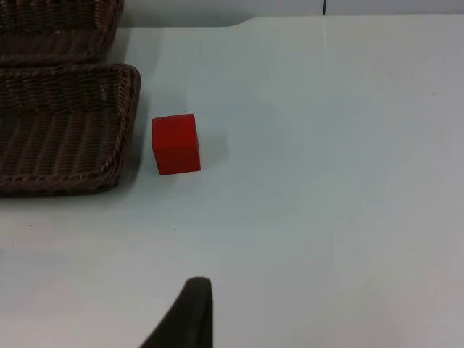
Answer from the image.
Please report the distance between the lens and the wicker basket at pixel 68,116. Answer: 0.575 meters
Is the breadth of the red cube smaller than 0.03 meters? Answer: No
